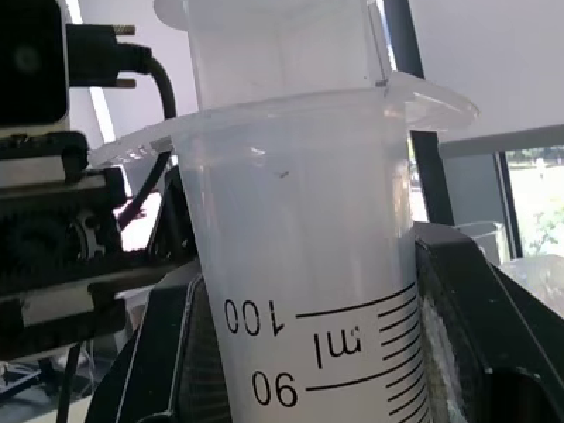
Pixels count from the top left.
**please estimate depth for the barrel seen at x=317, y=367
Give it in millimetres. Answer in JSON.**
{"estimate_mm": 78}

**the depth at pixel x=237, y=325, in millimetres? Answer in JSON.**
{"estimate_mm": 80}

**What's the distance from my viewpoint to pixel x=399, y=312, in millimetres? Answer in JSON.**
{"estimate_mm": 80}

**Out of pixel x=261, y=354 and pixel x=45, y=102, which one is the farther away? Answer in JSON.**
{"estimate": "pixel x=45, y=102"}

